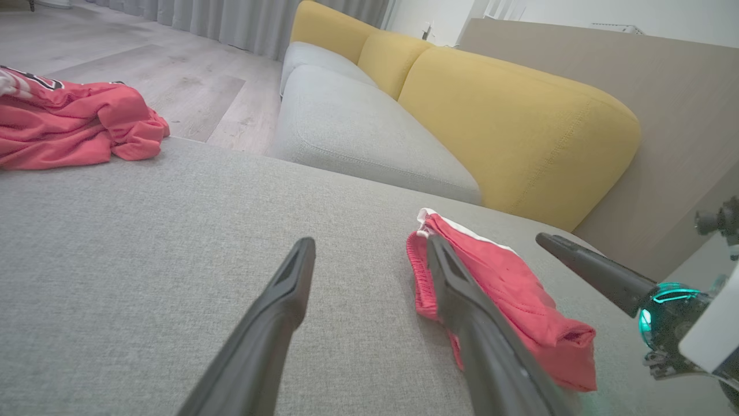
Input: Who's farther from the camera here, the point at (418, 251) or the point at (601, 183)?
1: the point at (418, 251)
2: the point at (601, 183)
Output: 2
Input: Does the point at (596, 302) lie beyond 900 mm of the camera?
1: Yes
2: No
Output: 2
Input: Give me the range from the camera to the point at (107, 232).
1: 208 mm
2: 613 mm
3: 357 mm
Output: 1
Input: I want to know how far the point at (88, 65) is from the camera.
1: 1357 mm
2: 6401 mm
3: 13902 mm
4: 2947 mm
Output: 1
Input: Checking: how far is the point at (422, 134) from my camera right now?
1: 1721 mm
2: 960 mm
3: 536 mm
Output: 2
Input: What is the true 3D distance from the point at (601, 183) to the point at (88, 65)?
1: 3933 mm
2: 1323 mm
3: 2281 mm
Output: 3
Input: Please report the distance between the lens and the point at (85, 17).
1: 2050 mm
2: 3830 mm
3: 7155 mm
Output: 1
